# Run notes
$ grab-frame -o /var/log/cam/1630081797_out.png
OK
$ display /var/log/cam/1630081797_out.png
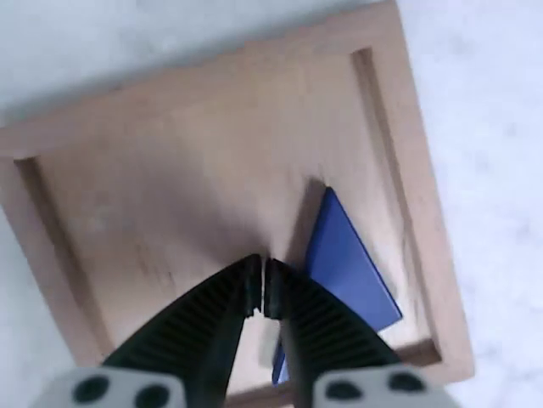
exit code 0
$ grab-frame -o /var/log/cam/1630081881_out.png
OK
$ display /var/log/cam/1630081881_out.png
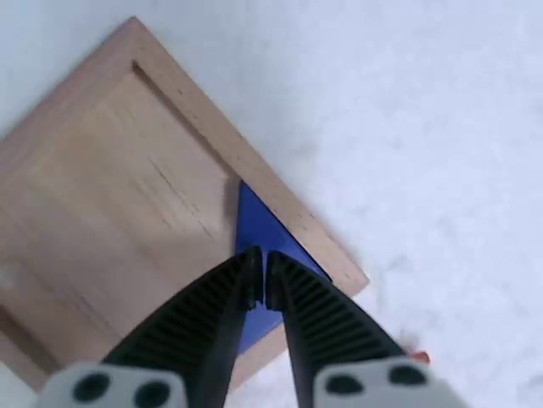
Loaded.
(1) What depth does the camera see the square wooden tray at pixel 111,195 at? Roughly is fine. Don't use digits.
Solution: Fifteen centimetres
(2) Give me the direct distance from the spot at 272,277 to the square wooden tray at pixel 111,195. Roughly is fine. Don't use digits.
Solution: Seven centimetres
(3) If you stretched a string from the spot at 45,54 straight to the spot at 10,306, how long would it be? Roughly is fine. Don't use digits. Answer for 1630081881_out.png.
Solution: Ten centimetres
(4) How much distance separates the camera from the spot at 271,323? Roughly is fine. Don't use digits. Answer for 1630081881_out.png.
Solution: Fifteen centimetres
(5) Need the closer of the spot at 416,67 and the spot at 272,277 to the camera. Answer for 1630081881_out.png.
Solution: The spot at 272,277
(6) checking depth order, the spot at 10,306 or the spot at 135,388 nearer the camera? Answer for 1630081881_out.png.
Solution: The spot at 135,388
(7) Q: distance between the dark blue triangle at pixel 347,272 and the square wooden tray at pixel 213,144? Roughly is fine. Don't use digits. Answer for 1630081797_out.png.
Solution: Six centimetres
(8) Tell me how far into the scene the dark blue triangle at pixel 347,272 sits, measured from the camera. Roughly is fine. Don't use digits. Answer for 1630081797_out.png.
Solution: Thirteen centimetres
